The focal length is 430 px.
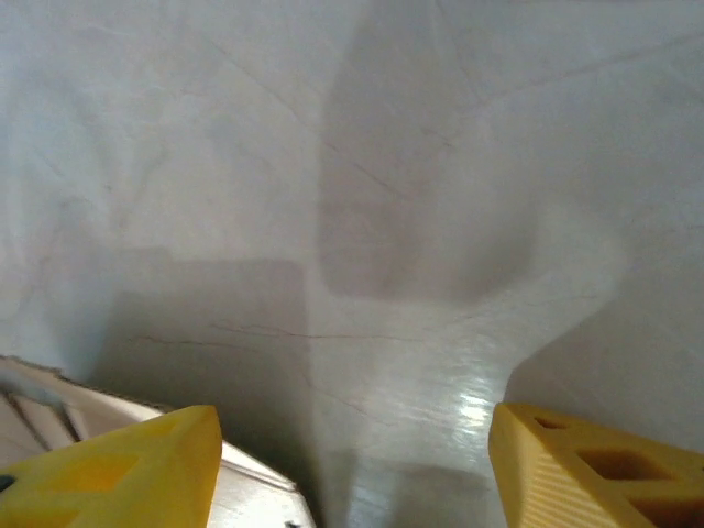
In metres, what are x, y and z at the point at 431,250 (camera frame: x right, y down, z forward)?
(0.018, -0.003, 0.094)

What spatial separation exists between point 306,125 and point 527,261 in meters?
0.058

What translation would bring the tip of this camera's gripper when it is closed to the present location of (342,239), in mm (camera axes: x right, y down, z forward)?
(-3, -41, 12)

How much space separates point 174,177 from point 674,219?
12.4cm

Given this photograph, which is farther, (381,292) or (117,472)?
(381,292)

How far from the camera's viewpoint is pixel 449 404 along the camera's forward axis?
4.03 inches

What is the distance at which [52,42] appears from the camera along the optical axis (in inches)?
5.70

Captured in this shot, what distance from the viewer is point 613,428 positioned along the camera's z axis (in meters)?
0.084

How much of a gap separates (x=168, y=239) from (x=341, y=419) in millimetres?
79

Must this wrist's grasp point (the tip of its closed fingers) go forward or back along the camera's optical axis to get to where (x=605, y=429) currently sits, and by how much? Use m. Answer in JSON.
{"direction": "back", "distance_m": 0.017}

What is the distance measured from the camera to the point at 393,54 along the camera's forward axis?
8.6cm

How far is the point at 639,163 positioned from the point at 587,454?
49 mm

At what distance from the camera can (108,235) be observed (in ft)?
0.525

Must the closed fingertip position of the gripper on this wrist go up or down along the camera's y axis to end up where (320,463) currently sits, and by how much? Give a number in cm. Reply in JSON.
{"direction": "down", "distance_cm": 2.6}

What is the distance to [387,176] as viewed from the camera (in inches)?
3.71

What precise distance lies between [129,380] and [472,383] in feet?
0.493

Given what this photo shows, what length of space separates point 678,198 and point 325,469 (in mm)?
114

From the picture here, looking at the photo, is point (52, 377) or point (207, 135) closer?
point (207, 135)

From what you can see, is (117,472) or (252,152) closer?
(117,472)

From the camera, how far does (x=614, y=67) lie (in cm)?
6.8

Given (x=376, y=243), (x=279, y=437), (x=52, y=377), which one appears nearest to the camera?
(x=376, y=243)

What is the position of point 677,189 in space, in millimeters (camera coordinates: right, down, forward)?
(53, -12, 68)

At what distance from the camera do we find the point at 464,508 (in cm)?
10.9

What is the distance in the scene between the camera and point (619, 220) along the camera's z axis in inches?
2.90

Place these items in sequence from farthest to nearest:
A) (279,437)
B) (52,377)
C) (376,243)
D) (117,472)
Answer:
(52,377), (279,437), (376,243), (117,472)

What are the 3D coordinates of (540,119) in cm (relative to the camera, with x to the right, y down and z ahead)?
(3.4, -2.6, 7.6)

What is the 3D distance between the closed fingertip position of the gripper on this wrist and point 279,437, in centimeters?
5.6
